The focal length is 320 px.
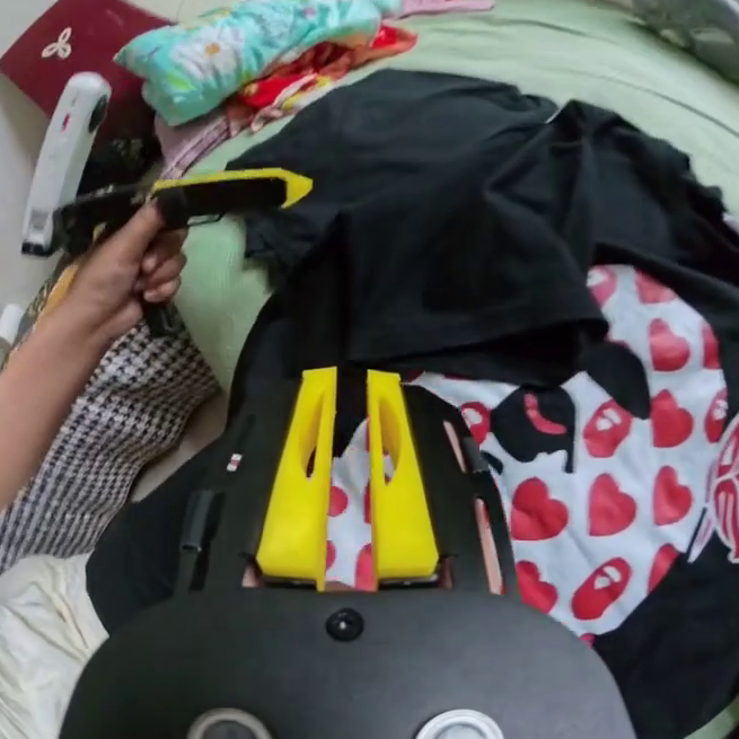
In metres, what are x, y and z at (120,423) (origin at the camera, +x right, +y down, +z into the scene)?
(-0.603, 0.125, 0.614)

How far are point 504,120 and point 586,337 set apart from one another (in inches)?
8.79

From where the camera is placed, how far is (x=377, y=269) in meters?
0.241

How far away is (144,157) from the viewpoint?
482 millimetres

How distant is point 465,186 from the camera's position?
0.230 metres

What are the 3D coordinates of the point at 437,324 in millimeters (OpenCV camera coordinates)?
(47, -32, 218)

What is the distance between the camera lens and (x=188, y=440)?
2.647 ft

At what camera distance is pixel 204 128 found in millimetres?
411

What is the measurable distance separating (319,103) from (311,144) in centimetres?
10.6

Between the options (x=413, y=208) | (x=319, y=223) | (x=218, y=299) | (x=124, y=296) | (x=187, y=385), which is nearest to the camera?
(x=124, y=296)

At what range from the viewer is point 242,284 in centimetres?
30.5

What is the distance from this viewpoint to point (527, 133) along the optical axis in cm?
23.1

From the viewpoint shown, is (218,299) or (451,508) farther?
(218,299)

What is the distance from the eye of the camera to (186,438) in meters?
0.811

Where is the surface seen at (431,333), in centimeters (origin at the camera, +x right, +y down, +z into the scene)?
(4.3, -2.5, 21.6)

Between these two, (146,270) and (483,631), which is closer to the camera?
(483,631)

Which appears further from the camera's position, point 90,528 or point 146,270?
point 90,528

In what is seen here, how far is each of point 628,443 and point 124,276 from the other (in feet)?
1.106

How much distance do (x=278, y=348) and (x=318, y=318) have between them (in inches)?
1.68

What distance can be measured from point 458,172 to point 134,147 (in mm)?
655

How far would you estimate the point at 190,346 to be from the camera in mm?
612

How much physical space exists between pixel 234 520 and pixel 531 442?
16.9cm

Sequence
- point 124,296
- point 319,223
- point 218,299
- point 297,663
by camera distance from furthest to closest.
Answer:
point 218,299, point 319,223, point 124,296, point 297,663
